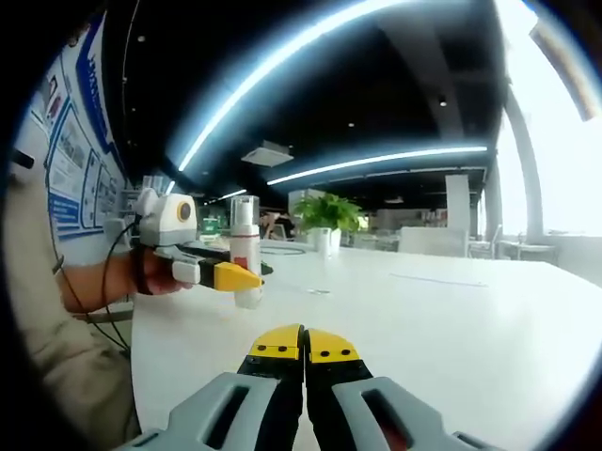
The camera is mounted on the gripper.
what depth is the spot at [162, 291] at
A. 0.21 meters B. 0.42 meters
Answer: A
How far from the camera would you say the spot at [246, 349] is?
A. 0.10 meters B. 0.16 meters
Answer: B
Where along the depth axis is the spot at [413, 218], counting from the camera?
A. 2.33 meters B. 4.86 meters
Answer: B
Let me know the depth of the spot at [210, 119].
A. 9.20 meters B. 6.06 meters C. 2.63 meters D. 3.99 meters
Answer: C
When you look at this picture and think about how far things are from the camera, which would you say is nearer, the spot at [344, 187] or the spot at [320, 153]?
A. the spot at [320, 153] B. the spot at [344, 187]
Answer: A
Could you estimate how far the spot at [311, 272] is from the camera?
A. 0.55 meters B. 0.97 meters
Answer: A
